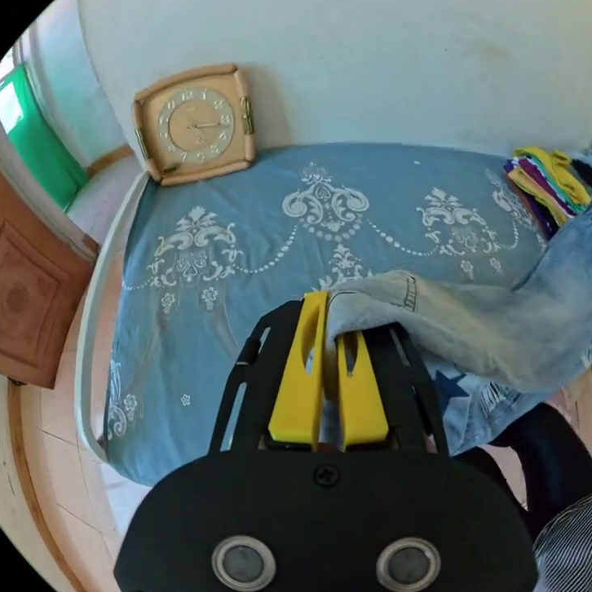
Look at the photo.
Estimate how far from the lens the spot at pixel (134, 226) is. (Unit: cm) Roughly 71.9 cm from the viewpoint.
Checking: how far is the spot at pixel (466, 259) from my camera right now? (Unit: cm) Close to 58.3 cm.
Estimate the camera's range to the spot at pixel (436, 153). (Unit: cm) 82.7 cm from the camera.
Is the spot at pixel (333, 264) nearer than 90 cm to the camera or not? Yes
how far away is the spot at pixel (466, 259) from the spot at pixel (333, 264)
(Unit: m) 0.427 m
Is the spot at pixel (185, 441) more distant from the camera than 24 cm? Yes
